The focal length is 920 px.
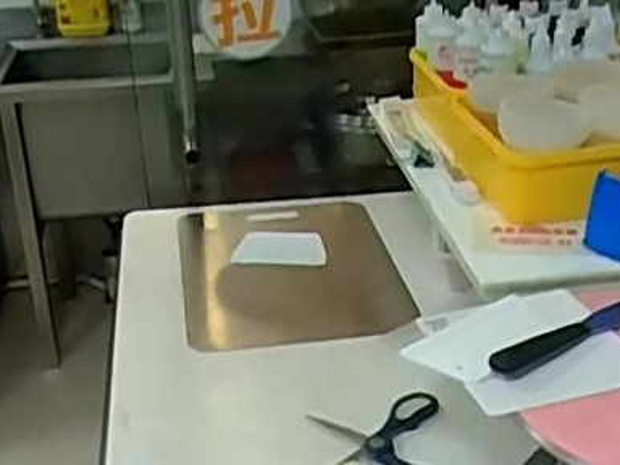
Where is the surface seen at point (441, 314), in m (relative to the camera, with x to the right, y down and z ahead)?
(0.128, 0.080, 0.894)

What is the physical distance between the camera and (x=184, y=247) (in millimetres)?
1452

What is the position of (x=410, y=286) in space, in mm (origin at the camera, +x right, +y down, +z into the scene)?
(136, 73, 1237)

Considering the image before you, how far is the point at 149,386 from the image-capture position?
38.83 inches

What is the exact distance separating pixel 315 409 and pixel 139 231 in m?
0.515

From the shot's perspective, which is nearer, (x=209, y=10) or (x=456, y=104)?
(x=456, y=104)

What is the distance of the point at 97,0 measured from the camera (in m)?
2.659

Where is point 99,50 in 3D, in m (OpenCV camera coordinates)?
(-0.593, -0.511, 2.586)

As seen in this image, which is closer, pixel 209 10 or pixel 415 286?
pixel 415 286

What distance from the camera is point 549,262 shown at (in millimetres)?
972

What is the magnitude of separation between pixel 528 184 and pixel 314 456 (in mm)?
391

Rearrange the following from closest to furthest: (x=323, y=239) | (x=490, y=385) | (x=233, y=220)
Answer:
(x=490, y=385) < (x=323, y=239) < (x=233, y=220)

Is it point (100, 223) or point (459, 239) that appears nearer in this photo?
point (459, 239)

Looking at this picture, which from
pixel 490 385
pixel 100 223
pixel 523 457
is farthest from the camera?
pixel 100 223

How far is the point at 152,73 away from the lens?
2.585 meters

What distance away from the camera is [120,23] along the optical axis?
7.830 feet

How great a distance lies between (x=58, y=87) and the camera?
2360mm

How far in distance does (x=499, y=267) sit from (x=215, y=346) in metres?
0.383

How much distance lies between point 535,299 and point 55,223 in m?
2.053

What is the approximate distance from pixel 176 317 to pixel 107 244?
1802 millimetres

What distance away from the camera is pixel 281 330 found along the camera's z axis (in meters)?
1.167

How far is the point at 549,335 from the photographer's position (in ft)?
2.746

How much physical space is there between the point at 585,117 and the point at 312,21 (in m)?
1.465
